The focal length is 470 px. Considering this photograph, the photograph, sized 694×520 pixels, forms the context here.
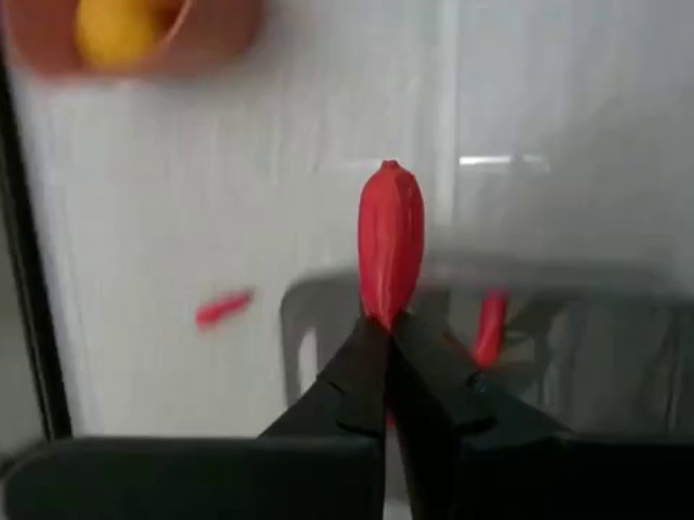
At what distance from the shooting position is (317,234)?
0.303 metres

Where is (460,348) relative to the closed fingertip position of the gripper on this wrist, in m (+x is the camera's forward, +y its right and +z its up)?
(0.170, 0.059, -0.033)

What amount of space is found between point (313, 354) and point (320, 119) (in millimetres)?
156

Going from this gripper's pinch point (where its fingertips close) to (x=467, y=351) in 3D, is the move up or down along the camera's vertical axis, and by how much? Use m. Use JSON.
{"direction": "down", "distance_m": 0.034}

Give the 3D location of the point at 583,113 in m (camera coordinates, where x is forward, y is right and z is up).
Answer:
(0.231, 0.116, 0.072)

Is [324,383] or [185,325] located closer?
[324,383]

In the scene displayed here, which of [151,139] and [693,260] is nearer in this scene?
[693,260]

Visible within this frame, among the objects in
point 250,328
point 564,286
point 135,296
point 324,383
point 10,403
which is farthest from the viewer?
point 10,403

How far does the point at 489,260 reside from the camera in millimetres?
263

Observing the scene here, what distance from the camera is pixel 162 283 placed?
1.202 feet

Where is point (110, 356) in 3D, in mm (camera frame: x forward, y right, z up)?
(409, -210, -85)

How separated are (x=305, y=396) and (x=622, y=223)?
0.222m

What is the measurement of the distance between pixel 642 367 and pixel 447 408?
0.750ft

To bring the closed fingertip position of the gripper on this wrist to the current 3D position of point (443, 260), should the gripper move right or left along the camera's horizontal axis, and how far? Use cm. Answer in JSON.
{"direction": "right", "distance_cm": 4.8}

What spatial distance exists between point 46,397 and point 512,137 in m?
0.469

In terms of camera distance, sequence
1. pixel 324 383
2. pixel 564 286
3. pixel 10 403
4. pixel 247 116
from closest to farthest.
pixel 324 383 → pixel 564 286 → pixel 247 116 → pixel 10 403

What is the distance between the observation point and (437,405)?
66 millimetres

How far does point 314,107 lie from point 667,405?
25.4 centimetres

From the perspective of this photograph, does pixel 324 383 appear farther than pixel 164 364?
No

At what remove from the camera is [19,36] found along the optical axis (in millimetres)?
275

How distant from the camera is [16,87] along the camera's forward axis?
1.286 ft

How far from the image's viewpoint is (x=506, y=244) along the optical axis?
25.8 centimetres

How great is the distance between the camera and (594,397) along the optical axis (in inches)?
10.04

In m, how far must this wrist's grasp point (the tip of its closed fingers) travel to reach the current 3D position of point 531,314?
0.177

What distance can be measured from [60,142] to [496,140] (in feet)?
1.136

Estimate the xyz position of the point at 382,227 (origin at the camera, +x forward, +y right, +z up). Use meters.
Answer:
(0.110, 0.008, 0.008)

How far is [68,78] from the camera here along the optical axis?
261 millimetres
